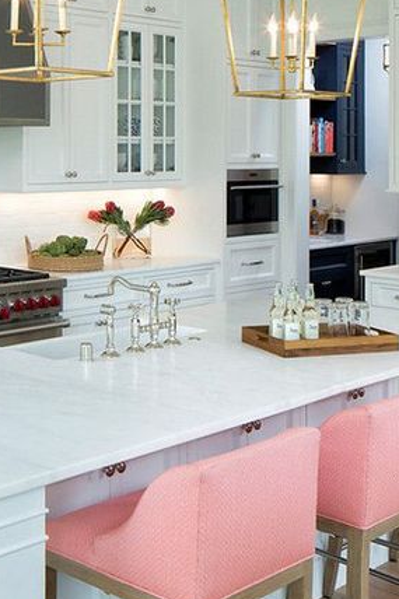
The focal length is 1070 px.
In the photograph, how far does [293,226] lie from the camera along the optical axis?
699cm

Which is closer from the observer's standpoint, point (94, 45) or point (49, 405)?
point (49, 405)

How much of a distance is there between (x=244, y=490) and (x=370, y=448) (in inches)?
22.1

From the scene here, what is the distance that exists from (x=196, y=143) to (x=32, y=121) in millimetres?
1369

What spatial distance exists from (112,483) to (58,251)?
10.5 ft

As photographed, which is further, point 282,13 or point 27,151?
point 27,151

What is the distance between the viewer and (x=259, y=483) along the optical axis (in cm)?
237

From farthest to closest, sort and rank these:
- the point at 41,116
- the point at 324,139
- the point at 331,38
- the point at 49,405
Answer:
the point at 324,139 > the point at 331,38 > the point at 41,116 > the point at 49,405

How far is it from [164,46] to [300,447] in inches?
176

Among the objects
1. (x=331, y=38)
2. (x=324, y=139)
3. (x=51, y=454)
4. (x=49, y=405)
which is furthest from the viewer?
(x=324, y=139)

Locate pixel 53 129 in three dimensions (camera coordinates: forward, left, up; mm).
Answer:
(5923, 801, 932)

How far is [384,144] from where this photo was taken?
9029mm

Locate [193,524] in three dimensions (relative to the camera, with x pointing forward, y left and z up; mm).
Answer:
(2240, 12, -474)

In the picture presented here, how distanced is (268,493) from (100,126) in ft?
13.4

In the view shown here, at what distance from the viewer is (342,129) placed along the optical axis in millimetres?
8577

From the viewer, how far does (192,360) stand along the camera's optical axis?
334 cm

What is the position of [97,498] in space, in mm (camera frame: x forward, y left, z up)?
(2849, 274, -536)

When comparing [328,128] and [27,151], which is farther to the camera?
[328,128]

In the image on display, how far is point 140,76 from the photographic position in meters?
6.40

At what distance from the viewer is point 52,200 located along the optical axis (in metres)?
6.37

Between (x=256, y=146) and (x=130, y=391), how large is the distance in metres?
4.11

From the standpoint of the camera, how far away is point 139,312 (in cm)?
359

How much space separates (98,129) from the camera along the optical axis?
20.2 ft
